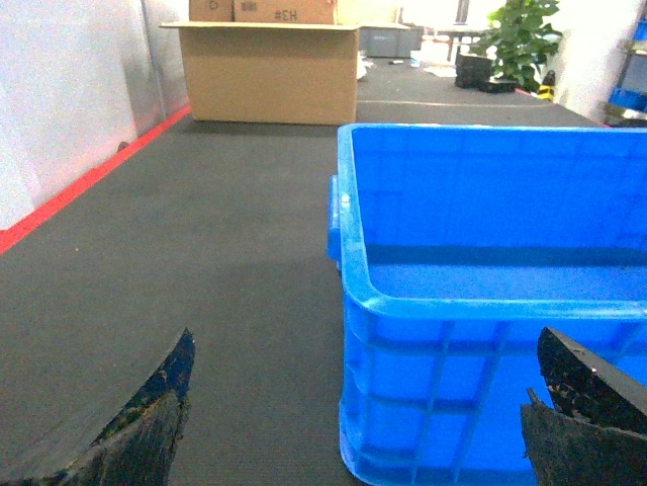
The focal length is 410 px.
[request] Depth estimate for the surface at (432, 174), please. Measure in cm. Digits only.
[reply] 49
[request] Need depth of the surface at (468, 73) from the camera. Measure in cm. Digits only.
[reply] 174
[request] Please tell me the depth of the surface at (551, 395) as seen from the camera. Measure in cm. Digits only.
[reply] 10
[request] Can you tell how far the dark grey mat at (202, 253) is from the camera? Measure in cm. Digits only.
[reply] 54
[request] farther from camera: the surface at (414, 356) or the surface at (479, 92)?
[reply] surface at (479, 92)
[request] Estimate the distance from the camera to the surface at (353, 110). Measure in cm. Digits only.
[reply] 109
